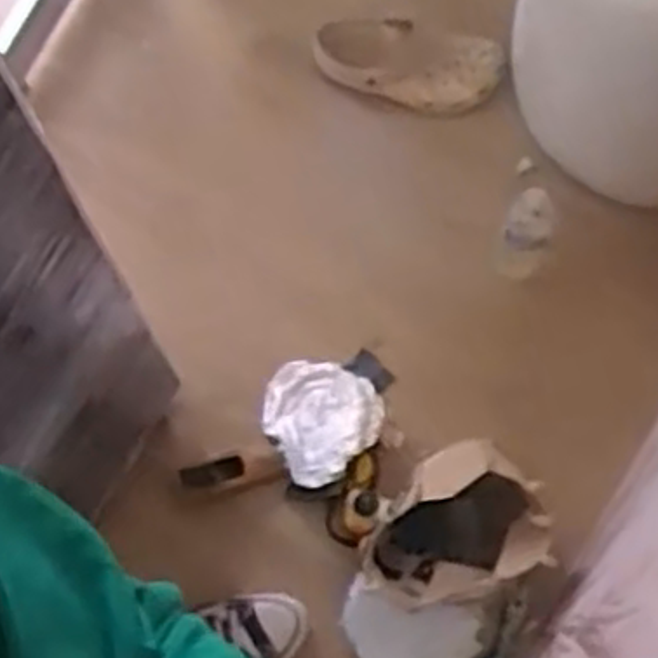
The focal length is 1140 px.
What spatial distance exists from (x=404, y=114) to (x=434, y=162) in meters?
0.080

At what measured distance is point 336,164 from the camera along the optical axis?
1637 millimetres

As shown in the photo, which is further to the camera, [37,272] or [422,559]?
[422,559]

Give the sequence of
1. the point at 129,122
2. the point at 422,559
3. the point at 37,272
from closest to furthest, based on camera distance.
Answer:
the point at 37,272 < the point at 422,559 < the point at 129,122

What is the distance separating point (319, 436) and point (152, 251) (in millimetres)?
363

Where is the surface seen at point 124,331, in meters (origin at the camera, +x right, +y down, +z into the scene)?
(-0.222, 0.004, 1.235)

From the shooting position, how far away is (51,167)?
865 mm

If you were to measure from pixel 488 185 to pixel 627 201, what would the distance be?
0.187 meters

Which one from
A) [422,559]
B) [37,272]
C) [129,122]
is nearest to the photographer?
[37,272]

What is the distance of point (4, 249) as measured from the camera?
2.849 ft

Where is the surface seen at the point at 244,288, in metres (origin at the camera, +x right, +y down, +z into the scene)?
(-0.118, -0.055, 1.596)

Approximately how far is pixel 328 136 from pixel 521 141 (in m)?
0.273

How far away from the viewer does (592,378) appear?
1.518m

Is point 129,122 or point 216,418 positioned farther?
point 129,122

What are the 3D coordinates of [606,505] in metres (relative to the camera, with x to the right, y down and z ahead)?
(0.346, 0.221, 1.409)

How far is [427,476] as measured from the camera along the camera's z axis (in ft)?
4.513

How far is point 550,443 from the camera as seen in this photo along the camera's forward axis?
4.928ft

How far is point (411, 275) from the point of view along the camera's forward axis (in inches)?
61.92

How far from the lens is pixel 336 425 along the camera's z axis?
1.489m

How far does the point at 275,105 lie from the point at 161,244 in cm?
26.1

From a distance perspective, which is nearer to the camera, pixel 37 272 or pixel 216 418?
pixel 37 272

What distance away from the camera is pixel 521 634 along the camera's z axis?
140.8cm

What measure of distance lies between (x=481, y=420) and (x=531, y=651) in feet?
1.021
